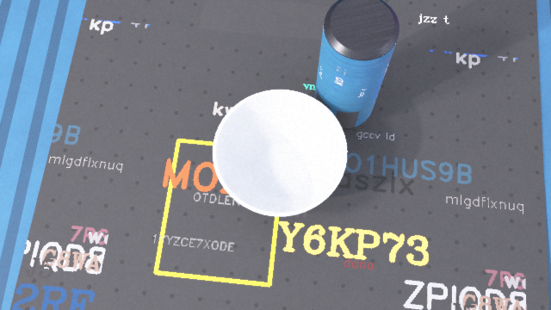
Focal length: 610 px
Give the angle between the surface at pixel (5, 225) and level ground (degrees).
0
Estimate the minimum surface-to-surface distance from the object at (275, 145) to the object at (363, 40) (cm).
0.7
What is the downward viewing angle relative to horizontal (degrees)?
70
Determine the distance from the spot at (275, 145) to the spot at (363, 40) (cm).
14.6
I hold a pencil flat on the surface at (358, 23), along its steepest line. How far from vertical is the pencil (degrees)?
90
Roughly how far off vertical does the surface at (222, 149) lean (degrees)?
20
